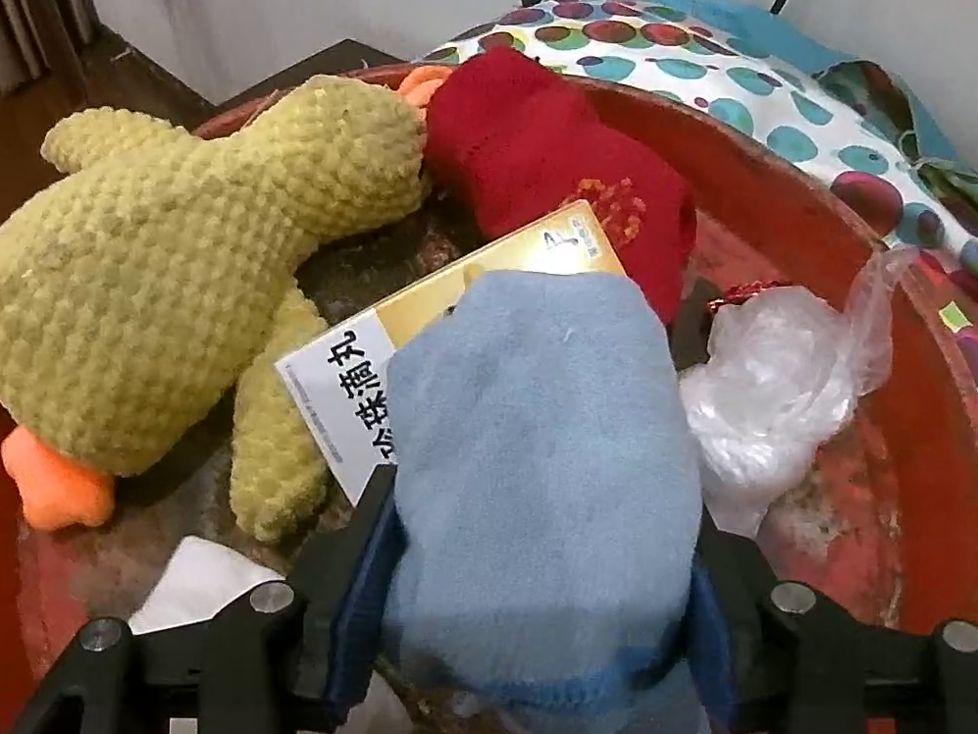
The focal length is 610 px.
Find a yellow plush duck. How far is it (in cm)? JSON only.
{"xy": [159, 289], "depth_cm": 13.7}
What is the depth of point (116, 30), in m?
1.575
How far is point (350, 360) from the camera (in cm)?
13.2
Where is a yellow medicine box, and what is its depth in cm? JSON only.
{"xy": [356, 388], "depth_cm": 13.2}
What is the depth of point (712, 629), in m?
0.075
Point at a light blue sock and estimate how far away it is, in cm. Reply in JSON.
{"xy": [541, 476], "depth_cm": 8.9}
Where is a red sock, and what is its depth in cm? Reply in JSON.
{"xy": [560, 173], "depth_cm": 17.0}
